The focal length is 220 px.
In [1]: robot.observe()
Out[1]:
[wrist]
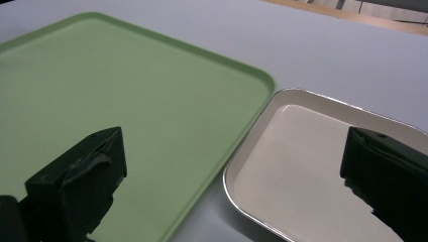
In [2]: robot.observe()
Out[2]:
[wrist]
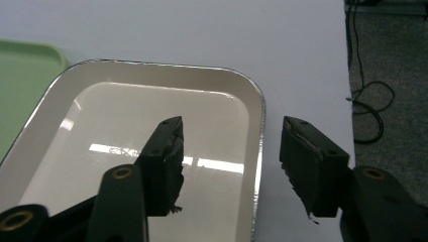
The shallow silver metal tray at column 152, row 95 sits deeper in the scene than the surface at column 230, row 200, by 0.038 m.
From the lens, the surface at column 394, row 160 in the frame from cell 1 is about 0.066 m away.
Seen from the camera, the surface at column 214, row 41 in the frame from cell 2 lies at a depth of 0.186 m.
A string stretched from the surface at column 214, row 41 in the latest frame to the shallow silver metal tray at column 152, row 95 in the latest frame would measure 0.071 m.
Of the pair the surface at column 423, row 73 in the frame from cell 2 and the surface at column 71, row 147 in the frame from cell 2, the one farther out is the surface at column 423, row 73 in the frame from cell 2.
